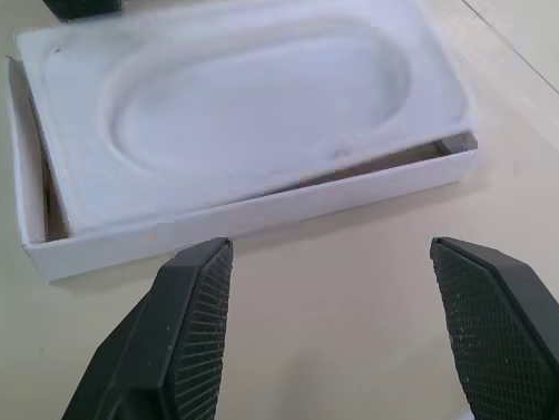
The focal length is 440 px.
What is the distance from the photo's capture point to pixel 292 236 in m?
0.180

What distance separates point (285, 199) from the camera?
16.6cm

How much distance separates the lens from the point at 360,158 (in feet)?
0.575

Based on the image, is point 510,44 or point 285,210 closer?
point 285,210

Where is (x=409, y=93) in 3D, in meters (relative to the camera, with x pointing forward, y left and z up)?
(0.192, -0.057, 0.051)

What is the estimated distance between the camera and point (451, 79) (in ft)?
0.660

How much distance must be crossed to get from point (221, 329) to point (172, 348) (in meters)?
0.023

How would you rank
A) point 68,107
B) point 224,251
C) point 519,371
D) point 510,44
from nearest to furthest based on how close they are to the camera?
point 519,371 → point 224,251 → point 68,107 → point 510,44

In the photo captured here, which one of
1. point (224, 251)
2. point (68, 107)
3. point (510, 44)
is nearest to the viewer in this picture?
point (224, 251)

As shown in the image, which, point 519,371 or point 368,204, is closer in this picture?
point 519,371

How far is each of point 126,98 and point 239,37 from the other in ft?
0.192

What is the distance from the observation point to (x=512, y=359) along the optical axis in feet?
0.211

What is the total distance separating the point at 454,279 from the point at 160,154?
0.120 m

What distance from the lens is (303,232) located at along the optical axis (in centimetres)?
18.2

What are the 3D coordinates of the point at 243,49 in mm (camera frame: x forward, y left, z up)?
(201, 16, 72)

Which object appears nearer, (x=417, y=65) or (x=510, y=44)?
(x=417, y=65)

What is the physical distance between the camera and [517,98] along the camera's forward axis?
24.7 cm

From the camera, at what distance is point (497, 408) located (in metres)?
0.069

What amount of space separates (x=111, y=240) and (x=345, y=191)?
0.088 meters

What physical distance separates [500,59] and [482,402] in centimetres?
25.1

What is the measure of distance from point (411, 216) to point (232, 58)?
0.107 meters

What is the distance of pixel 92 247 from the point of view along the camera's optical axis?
15.2 centimetres

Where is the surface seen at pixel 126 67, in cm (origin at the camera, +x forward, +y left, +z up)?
(18.3, 6.3, 5.8)
